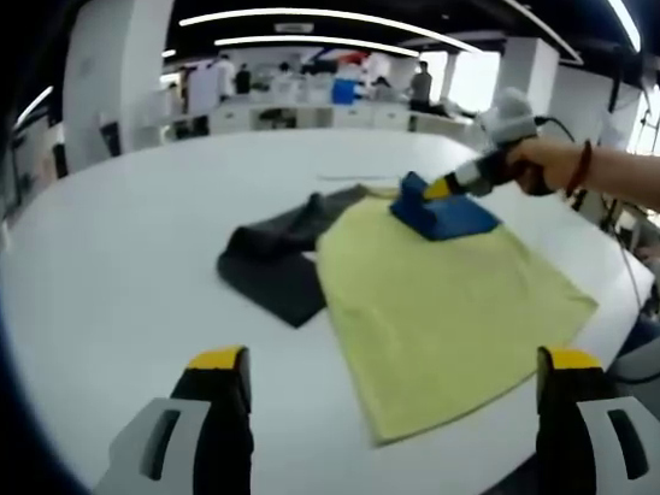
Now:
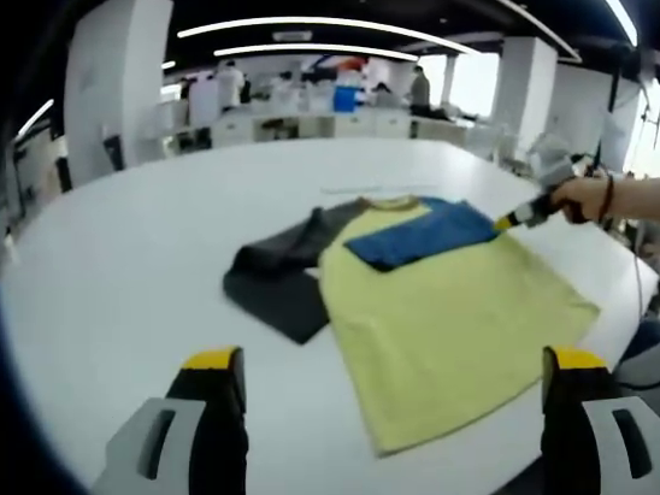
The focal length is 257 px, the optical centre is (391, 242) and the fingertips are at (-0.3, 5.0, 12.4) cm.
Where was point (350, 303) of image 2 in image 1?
[347, 288]
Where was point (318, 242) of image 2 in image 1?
[316, 226]
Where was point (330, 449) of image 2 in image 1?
[326, 438]
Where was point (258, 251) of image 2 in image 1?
[253, 232]
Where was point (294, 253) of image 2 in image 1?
[290, 235]
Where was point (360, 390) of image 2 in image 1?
[357, 378]
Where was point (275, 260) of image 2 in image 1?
[270, 241]
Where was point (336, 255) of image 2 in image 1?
[334, 240]
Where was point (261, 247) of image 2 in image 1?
[257, 229]
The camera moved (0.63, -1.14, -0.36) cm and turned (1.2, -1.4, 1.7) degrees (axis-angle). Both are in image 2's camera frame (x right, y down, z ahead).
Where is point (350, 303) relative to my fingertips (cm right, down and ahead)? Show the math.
Match in image 1: (347, 288)
Lens distortion: small
With the camera's turn undone = (347, 288) rotated by (-1.2, 1.4, -1.7) degrees = (355, 295)
Parallax in y = 295 - 303 = -8 px, too small to triangulate
Depth by eye ≈ 28.5 cm
Right of the camera ≈ -4.7 cm
Down from the camera ≈ 6.9 cm
Offset = (right, down, depth) - fingertips = (-4.7, 6.9, 28.5) - (-0.3, 5.0, 12.4) = (-4.4, 1.9, 16.1) cm
Would the fingertips close on that exact spot? no
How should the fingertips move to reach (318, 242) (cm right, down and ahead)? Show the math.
Match in image 1: (316, 226)
Lens distortion: small
With the camera's turn undone = (316, 226) rotated by (-1.2, 1.4, -1.7) degrees = (322, 234)
Parallax in y = 234 - 242 = -8 px, too small to triangulate
Depth by eye ≈ 36.6 cm
Right of the camera ≈ -10.6 cm
Down from the camera ≈ 0.0 cm
Offset = (right, down, depth) - fingertips = (-10.6, 0.0, 36.6) - (-0.3, 5.0, 12.4) = (-10.3, -5.0, 24.2) cm
Would the fingertips close on that exact spot? no
